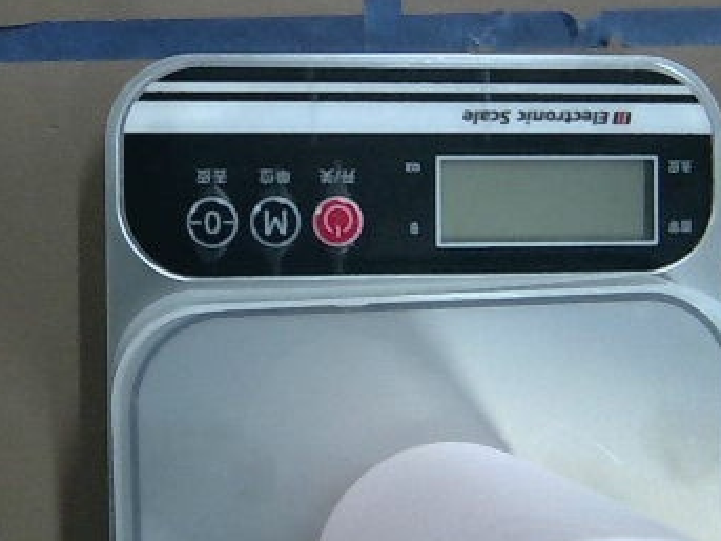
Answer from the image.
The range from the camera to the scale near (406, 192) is 23.1 cm.
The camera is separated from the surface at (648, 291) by 22.8 cm.
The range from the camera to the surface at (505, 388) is 22.3 cm.
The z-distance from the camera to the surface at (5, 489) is 23.9 cm.
